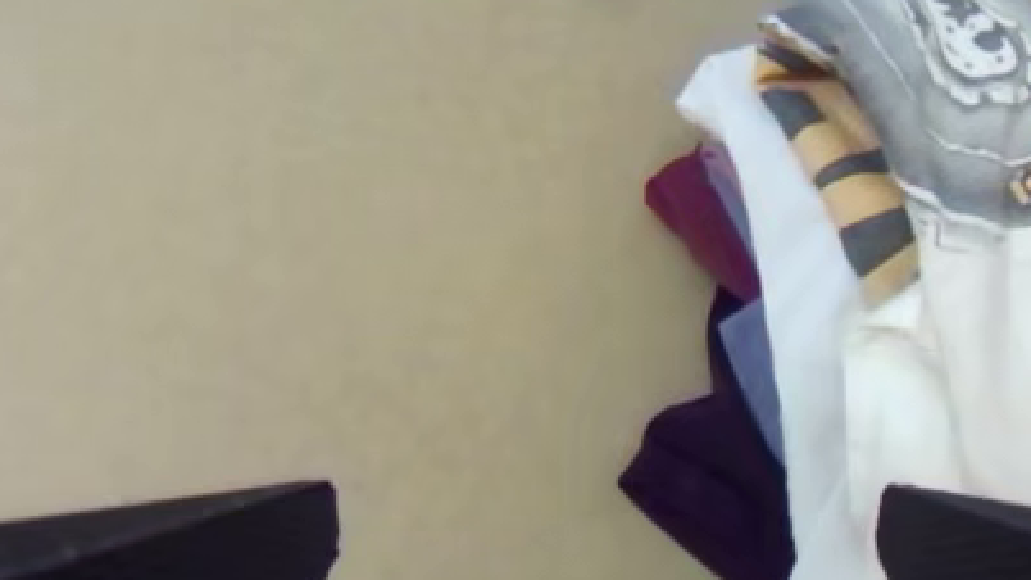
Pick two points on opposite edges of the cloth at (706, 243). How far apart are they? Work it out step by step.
Real size: about 6.7 cm
Edge pixels: (667, 165), (731, 293)
Size in the image = sqrt((731 - 667)^2 + (293 - 165)^2) = 143 px
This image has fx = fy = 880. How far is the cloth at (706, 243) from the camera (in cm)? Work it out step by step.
Depth = focal length * real size / size in the image = 880 * 6.7 / 143 = 41.2 cm
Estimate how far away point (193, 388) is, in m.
0.337
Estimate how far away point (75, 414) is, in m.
0.319
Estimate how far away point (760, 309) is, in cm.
36.4
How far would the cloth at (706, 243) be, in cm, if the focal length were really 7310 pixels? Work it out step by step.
Depth = focal length * real size / size in the image = 7310 * 6.7 / 143 = 342.5 cm
